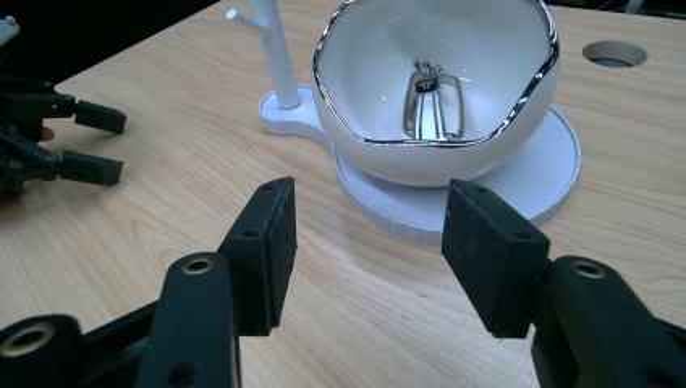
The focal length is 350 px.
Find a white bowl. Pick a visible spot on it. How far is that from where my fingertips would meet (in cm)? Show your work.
Where the fingertips would meet: pixel (370, 214), depth ≈ 11.2 cm
White bowl: pixel (487, 37), depth ≈ 23.1 cm
Ahead = object depth − fingertip depth = 23.1 − 11.2 = 11.9 cm
Right of the fingertips ≈ 8.7 cm
Down from the fingertips ≈ -11.0 cm
Straight-line distance = √(ahead² + right² + down²) = √(11.9² + 8.7² + (-11.0)²) = 18.4 cm
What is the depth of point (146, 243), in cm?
25.0
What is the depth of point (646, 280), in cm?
18.1
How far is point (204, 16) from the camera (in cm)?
53.4
